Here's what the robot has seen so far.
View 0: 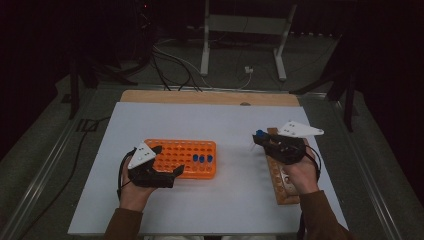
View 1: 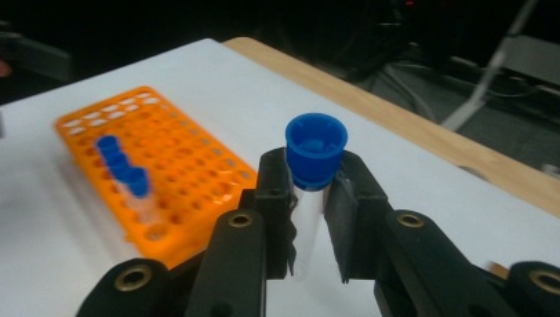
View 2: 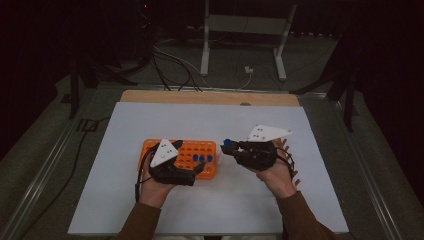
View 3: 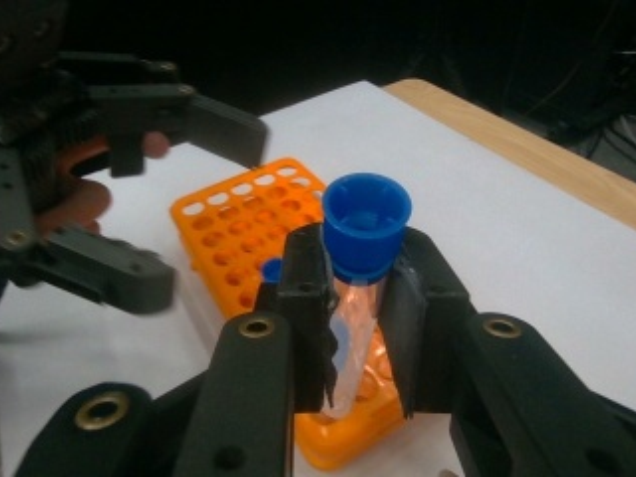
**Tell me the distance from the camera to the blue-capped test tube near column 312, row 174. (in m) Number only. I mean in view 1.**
0.074

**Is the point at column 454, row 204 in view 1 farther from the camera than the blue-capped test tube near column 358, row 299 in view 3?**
Yes

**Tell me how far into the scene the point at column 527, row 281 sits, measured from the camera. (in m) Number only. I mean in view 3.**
0.346

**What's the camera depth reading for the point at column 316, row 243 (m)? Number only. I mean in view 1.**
0.297

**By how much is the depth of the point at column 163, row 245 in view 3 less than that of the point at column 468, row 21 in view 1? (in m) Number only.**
0.974

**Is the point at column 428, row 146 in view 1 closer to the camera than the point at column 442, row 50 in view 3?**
Yes

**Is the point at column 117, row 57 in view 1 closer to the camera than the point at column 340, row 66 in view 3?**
Yes

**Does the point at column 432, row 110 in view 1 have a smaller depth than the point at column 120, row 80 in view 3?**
No

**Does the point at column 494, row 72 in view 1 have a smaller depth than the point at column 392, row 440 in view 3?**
No

